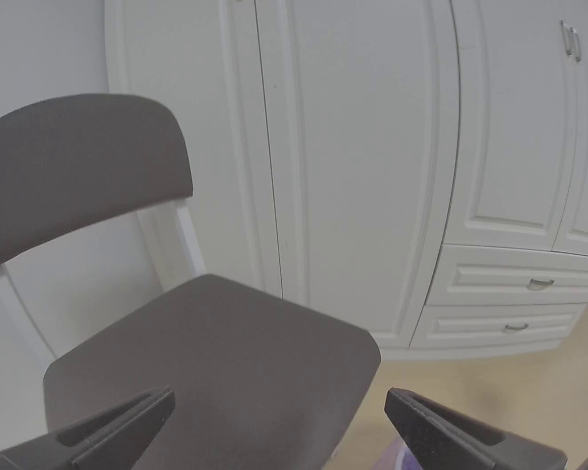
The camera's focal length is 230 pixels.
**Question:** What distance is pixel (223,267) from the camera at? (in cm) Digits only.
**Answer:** 61.1

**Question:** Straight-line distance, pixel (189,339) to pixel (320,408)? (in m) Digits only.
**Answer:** 0.194

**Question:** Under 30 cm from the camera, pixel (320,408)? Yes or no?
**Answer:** yes

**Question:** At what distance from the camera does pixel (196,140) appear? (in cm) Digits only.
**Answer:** 49.0

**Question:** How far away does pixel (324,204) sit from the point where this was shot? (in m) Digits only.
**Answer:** 0.520

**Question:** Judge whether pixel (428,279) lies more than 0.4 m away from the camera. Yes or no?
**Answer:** yes

